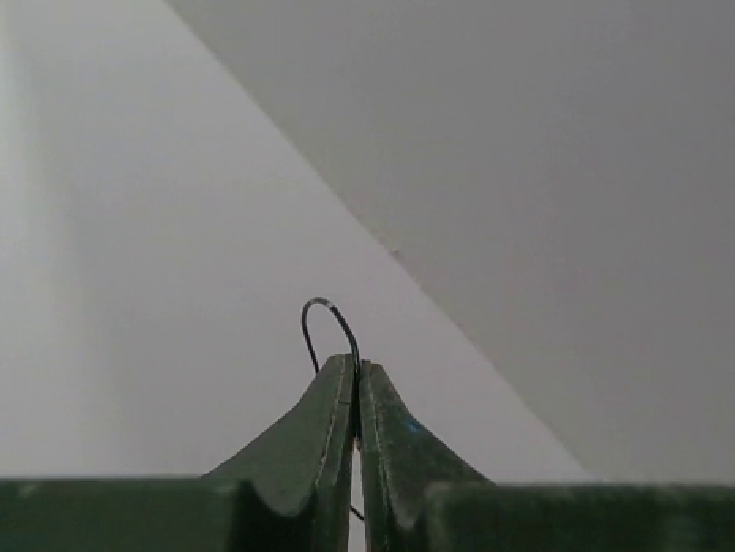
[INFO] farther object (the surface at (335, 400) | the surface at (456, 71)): surface at (456, 71)
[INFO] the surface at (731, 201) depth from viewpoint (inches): 12
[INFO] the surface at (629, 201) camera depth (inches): 13
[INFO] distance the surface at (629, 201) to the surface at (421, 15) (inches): 6
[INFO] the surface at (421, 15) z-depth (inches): 13
